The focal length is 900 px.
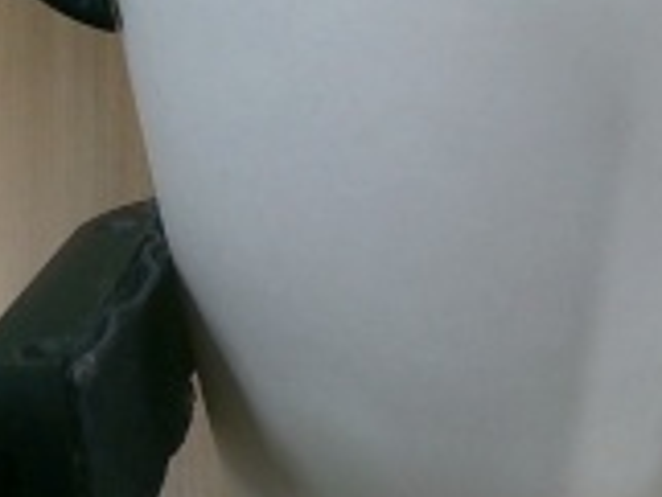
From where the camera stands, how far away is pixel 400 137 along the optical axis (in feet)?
0.205

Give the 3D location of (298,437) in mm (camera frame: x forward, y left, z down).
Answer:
(81, 3, 17)

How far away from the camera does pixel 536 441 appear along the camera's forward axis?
0.245 feet

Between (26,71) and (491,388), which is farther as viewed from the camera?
(26,71)

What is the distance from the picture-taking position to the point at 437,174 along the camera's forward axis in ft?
0.208

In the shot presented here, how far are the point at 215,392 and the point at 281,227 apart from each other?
26mm

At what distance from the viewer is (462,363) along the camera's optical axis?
7.1 centimetres

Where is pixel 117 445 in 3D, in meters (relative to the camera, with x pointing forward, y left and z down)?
(0.075, 0.017, 0.016)

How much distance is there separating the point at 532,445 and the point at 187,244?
0.035m

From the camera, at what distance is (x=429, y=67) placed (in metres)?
0.059

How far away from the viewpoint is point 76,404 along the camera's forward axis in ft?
0.223

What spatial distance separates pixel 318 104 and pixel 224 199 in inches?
0.53

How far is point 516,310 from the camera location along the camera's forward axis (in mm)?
68

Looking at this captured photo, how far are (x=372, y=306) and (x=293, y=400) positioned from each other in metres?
0.014

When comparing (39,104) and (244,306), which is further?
(39,104)

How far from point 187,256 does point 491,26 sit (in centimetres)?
3.7

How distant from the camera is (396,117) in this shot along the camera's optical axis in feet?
0.202

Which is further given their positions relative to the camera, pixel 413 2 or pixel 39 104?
pixel 39 104

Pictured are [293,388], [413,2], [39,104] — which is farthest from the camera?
[39,104]

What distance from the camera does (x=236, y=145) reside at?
0.224 feet

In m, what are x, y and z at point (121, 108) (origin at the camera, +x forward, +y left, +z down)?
(0.214, 0.049, -0.033)

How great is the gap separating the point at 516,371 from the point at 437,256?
0.012 metres

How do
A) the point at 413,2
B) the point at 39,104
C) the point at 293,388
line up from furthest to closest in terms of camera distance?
the point at 39,104, the point at 293,388, the point at 413,2
